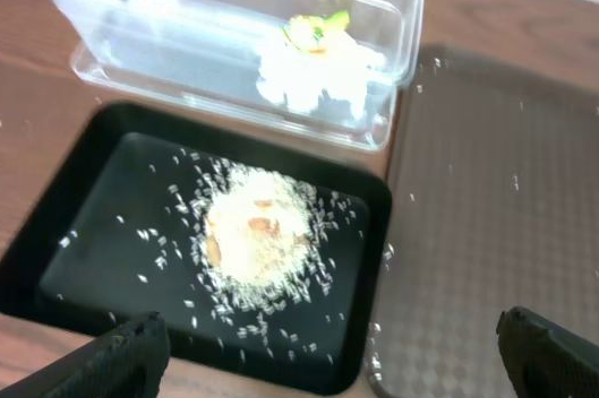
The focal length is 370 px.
the black tray near [70, 287] lateral offset relative to the gripper = 207 millimetres to the left.
gripper advance to level with the black tray near [70, 287] = 158 millimetres.
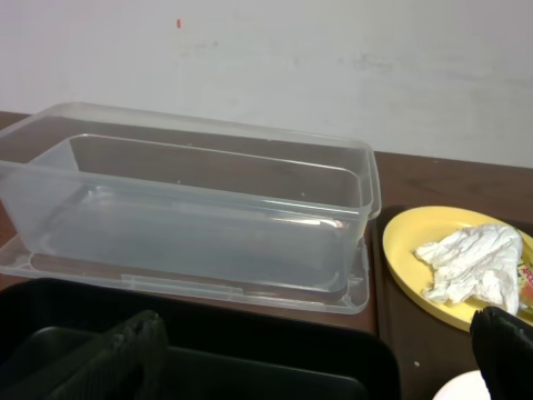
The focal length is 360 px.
the black tray near [243, 355] lateral offset relative to the gripper = 53 millimetres to the left.
gripper advance to level with the black tray near [243, 355] = 113 millimetres.
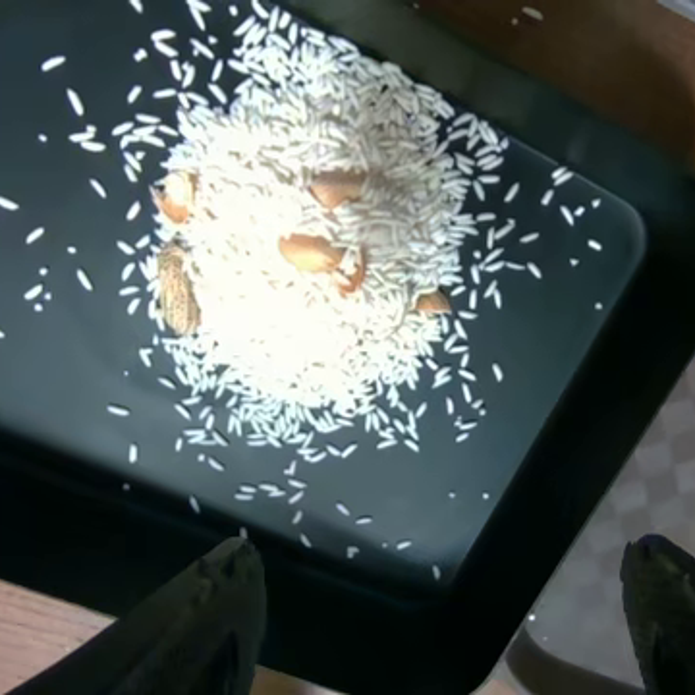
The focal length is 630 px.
the black tray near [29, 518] lateral offset relative to the gripper = 127 millimetres to the left.
gripper advance to level with the black tray = 79 millimetres.
